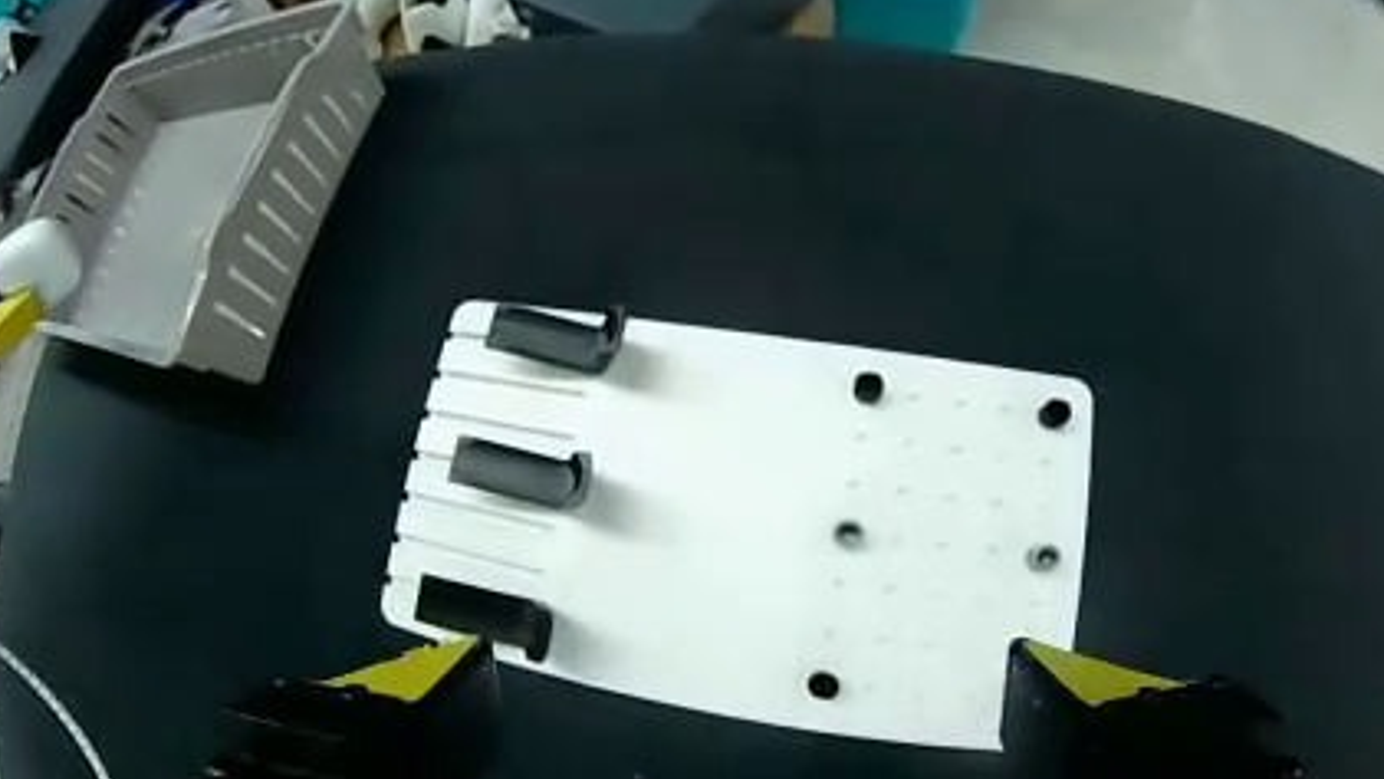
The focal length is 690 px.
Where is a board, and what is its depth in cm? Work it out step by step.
Pixel: (744, 557)
Edges: (714, 715), (767, 337)
Apparent span = sqrt((767 - 714)^2 + (715 - 337)^2) = 382 px
True span ≈ 15.9 cm
Distance from the camera = focal length * true span / apparent span = 690 * 15.9 / 382 = 28.7 cm
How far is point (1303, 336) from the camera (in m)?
0.283
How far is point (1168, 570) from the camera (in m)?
0.259
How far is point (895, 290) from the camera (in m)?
0.310
